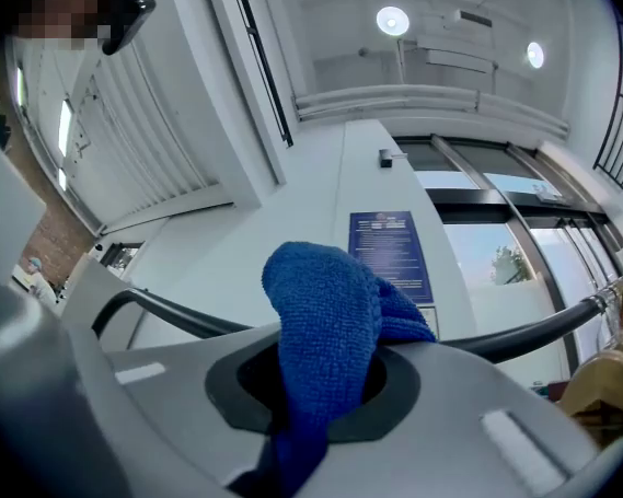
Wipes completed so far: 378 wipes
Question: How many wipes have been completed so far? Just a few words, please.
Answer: 378 wipes

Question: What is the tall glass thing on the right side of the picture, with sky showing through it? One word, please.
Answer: Window

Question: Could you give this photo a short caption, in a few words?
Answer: Blue cloth in a bright white room

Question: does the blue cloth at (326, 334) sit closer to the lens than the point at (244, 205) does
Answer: Yes

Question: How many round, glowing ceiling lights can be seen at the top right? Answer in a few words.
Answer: Two round lights

